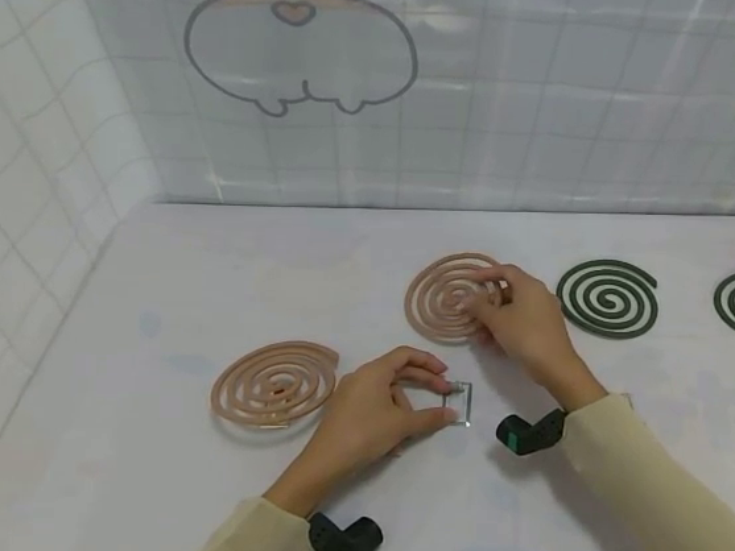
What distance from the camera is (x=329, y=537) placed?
484 mm

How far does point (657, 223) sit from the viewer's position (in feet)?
2.28

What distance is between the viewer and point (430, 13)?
52.0 cm

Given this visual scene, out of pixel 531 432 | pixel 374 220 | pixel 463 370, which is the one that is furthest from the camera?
pixel 374 220

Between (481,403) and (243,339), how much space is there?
0.25 meters

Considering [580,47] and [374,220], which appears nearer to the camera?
[580,47]

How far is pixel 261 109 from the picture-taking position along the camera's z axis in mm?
634

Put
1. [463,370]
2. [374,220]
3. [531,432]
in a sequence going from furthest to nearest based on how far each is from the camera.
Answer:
1. [374,220]
2. [463,370]
3. [531,432]

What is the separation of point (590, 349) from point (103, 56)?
0.56m

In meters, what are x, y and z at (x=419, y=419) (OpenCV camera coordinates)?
(0.046, 0.138, 0.542)

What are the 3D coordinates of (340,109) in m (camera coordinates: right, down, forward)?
(-0.027, -0.186, 0.621)

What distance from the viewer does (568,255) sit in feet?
2.19

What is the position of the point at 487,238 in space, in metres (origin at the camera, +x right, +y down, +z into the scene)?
(0.141, -0.048, 0.708)

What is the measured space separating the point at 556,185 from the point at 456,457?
0.35 meters

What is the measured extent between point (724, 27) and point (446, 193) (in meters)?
0.35

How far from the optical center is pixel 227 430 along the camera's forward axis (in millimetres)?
589

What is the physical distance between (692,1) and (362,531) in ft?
1.80

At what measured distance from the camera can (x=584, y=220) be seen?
0.71 m

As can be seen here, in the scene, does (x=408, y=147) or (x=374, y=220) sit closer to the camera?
(x=408, y=147)

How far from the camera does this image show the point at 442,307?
0.64 m

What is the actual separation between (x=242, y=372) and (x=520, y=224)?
35.6cm

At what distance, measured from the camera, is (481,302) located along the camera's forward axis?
1.925 feet

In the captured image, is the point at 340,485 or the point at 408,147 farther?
the point at 408,147
